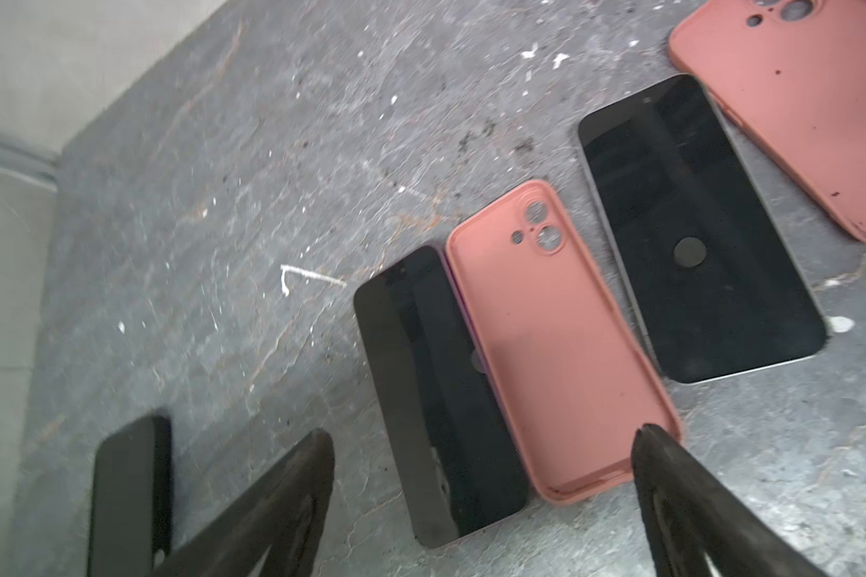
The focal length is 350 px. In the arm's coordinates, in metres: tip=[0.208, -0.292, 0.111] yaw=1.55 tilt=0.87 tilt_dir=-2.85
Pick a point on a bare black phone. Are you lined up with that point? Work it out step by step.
Bare black phone: pixel (130, 497)
Where the gripper would land if lowered vertically: (546, 423)
Offset right in the picture ≈ -0.311 m
Offset up in the picture ≈ -0.051 m
Picture right, in the arm's axes = (cos(yaw), sin(yaw)) = (cos(1.55), sin(1.55)) = (0.021, 1.000)
Picture up, in the arm's axes = (-sin(yaw), cos(yaw)) = (-1.000, 0.021)
Move = offset right × picture right + offset up × picture up = -0.311 × (0.021, 1.000) + (-0.051) × (-1.000, 0.021) = (0.044, -0.312) m
Goal = tip + move = (0.208, -0.292) + (0.044, -0.312) = (0.252, -0.604) m
Length of the move = √(0.044² + (-0.312)²) = 0.315 m
Lined up (within 0.02 m)? 0.315 ≥ 0.02, so no
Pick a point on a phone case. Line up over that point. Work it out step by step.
Phone case: pixel (576, 383)
Where the gripper would land if lowered vertically: (546, 423)
Offset right in the picture ≈ 0.018 m
Offset up in the picture ≈ 0.018 m
Picture right, in the arm's axes = (cos(yaw), sin(yaw)) = (cos(1.55), sin(1.55)) = (0.021, 1.000)
Picture up, in the arm's axes = (-sin(yaw), cos(yaw)) = (-1.000, 0.021)
Move = offset right × picture right + offset up × picture up = 0.018 × (0.021, 1.000) + 0.018 × (-1.000, 0.021) = (-0.018, 0.018) m
Goal = tip + move = (0.208, -0.292) + (-0.018, 0.018) = (0.190, -0.274) m
Length of the move = √((-0.018)² + 0.018²) = 0.025 m
Already lined up (within 0.02 m)? 0.025 ≥ 0.02, so no
